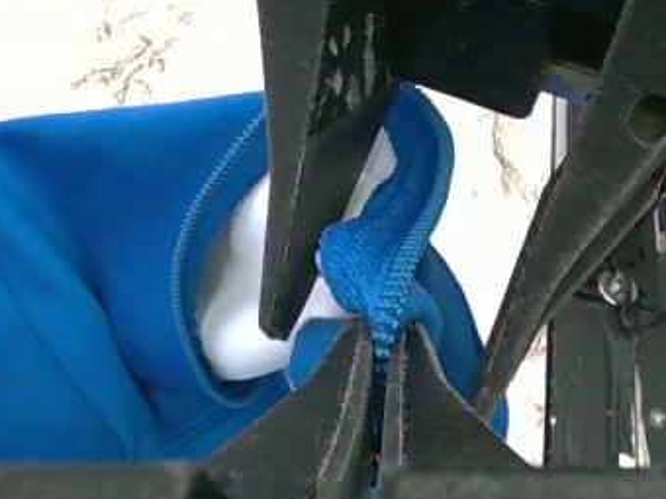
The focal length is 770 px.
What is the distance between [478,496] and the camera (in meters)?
0.033

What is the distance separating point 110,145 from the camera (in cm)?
33.6

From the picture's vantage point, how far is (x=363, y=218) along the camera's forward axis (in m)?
0.165

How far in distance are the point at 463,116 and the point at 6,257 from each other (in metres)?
0.370

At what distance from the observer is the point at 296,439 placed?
0.089m

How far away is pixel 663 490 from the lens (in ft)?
0.107

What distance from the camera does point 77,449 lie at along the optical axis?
0.341 m

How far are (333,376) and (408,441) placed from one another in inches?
1.05

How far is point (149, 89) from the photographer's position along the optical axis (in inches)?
22.39

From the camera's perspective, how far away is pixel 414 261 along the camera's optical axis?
5.70 inches

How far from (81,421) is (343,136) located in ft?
0.751

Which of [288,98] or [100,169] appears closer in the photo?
[288,98]

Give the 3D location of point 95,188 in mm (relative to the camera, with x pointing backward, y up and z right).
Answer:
(-353, 27, -104)

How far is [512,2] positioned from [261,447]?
108mm

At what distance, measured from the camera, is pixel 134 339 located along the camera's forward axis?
0.370m

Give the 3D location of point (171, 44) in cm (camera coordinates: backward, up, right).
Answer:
(-59.5, 15.6, -12.1)

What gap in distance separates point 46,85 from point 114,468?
0.566 m

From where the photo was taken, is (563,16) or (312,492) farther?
(563,16)

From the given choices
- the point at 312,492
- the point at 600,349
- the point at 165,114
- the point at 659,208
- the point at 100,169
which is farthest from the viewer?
the point at 659,208

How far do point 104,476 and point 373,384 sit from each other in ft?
0.272

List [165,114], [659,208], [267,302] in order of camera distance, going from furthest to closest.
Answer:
1. [659,208]
2. [165,114]
3. [267,302]

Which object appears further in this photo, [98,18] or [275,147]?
[98,18]

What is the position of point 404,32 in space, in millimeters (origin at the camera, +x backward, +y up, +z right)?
(-176, 50, 17)
